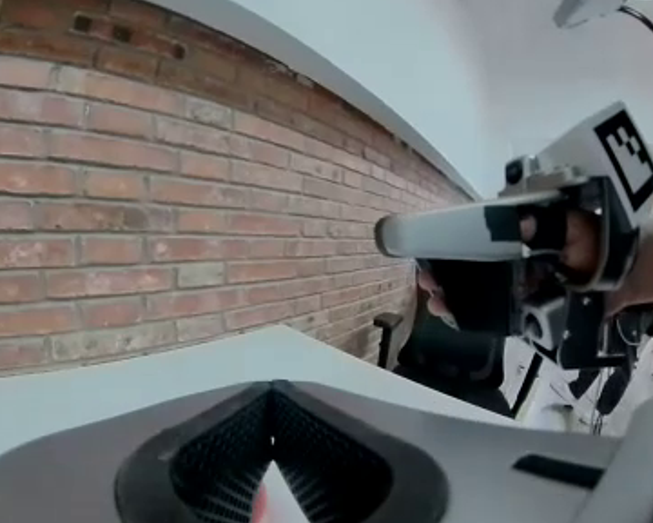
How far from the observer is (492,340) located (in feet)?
3.784

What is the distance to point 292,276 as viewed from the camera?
0.745 m

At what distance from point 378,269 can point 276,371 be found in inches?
29.65

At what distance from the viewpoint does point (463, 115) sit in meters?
1.582

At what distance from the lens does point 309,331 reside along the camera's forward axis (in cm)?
84.4

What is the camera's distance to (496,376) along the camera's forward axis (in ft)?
3.720

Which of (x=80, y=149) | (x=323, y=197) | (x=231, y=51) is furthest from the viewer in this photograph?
(x=323, y=197)

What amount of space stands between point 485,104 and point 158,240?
2933 mm

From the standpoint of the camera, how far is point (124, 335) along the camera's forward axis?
1.328 ft

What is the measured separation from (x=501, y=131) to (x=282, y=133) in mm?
3296

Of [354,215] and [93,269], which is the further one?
[354,215]

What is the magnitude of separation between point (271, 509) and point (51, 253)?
46.7 centimetres

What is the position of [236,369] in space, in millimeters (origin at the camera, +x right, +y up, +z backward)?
(-163, -205, -473)

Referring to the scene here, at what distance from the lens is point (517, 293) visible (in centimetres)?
18.9

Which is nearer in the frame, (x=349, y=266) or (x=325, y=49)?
(x=325, y=49)

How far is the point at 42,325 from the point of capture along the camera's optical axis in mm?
289

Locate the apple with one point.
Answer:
(260,507)

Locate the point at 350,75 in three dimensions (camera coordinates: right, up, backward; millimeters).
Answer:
(76, 466, -618)
